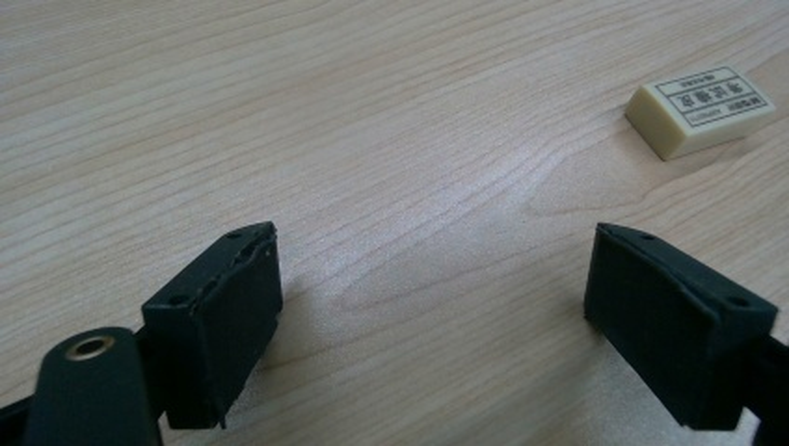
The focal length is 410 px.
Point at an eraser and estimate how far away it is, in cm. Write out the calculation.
Pixel: (700, 110)
Endpoints: (689, 75), (711, 146)
Apparent size = sqrt((711 - 689)^2 + (146 - 75)^2) = 74 px
Real size ≈ 2.3 cm
Distance = focal length * real size / apparent size = 410 * 2.3 / 74 = 12.7 cm
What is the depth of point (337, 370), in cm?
9.6
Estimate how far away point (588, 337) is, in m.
0.10
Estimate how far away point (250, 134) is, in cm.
13.0
